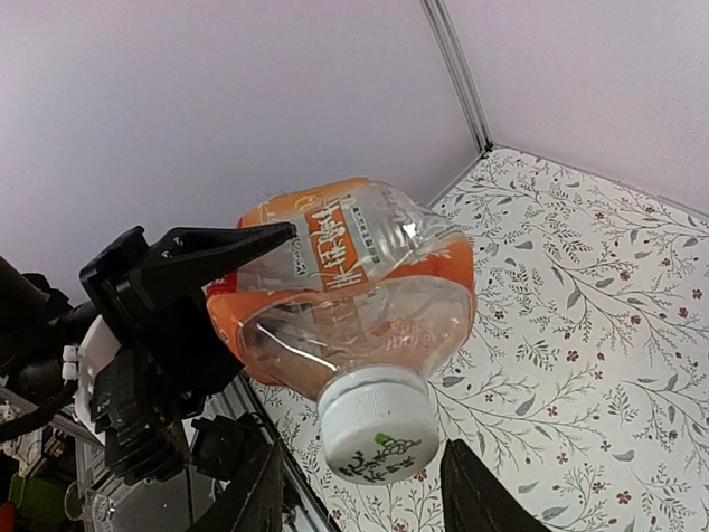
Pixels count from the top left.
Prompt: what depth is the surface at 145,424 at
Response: 9.9 cm

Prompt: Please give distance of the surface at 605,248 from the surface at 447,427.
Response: 35.8 cm

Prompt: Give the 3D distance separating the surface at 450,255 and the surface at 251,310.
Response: 8.0 cm

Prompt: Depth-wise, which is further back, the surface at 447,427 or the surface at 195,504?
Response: the surface at 195,504

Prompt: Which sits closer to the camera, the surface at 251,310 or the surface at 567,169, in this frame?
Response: the surface at 251,310

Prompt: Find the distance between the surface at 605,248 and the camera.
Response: 49.9 cm

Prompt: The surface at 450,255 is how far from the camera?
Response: 14.7 cm

